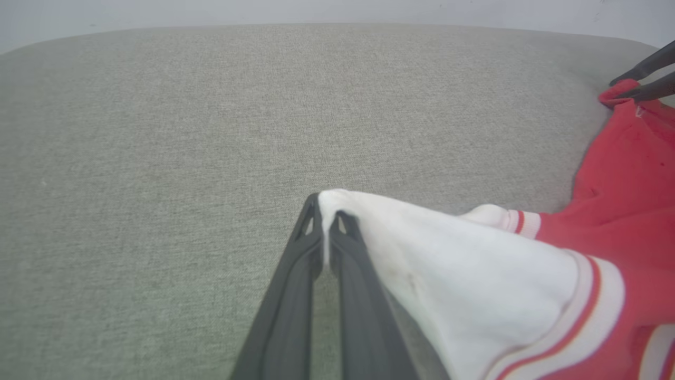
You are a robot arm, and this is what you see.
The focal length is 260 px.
Range to the point at (x=161, y=82)? Measure in millimetres. A rough figure will do. Leave out the unit.
220
How far does the point at (x=131, y=280) lie from the point of view of this shot? Measure in millimetres. A rough figure will do. Leave out the unit.
124
how far is the point at (x=161, y=82) from the point at (x=131, y=280) in real life
Measure in millimetres. A rough figure will do. Leave out the unit.
173
At what distance from the camera does the point at (x=307, y=111) appear? Measure in millimetres. A rough figure will do. Leave out the unit.
204
